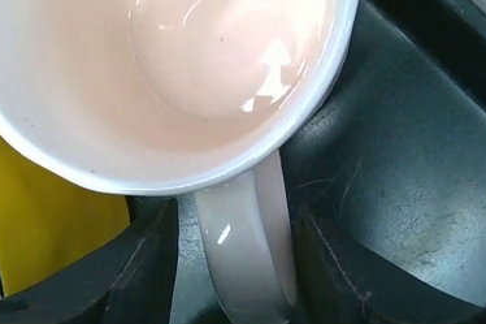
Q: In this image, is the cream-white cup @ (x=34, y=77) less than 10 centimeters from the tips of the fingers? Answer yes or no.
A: yes
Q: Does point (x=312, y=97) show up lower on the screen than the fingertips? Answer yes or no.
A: no
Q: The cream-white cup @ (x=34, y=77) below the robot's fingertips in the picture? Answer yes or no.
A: no
